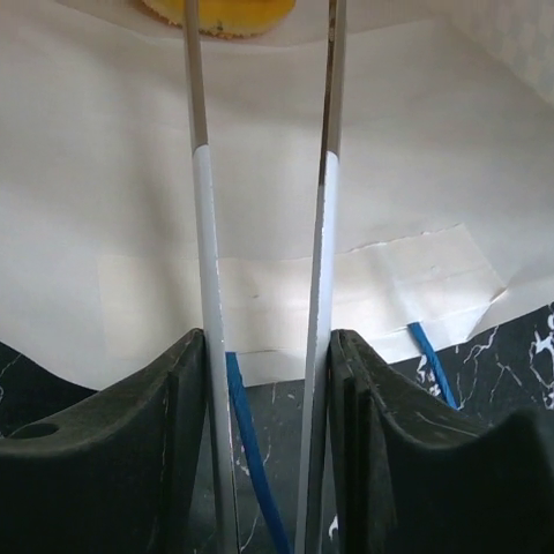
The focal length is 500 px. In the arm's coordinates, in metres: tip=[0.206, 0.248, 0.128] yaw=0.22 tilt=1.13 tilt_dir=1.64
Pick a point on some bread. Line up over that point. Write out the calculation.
Bread: pixel (244, 25)
Going straight down, the gripper lands at: (214, 360)
Offset right in the picture ≈ 0.008 m
Offset up in the picture ≈ 0.177 m
Picture right, in the arm's axes = (cos(yaw), sin(yaw)) = (cos(0.22), sin(0.22)) = (0.976, 0.218)
Picture up, in the arm's axes = (-sin(yaw), cos(yaw)) = (-0.218, 0.976)
Move = offset right × picture right + offset up × picture up = 0.008 × (0.976, 0.218) + 0.177 × (-0.218, 0.976) = (-0.031, 0.174) m
Target = tip + move = (0.206, 0.248) + (-0.031, 0.174) = (0.175, 0.422) m
Length of the move = √((-0.031)² + 0.174²) = 0.177 m
Lined up before moving (within 0.02 m)? 0.177 ≥ 0.02, so no
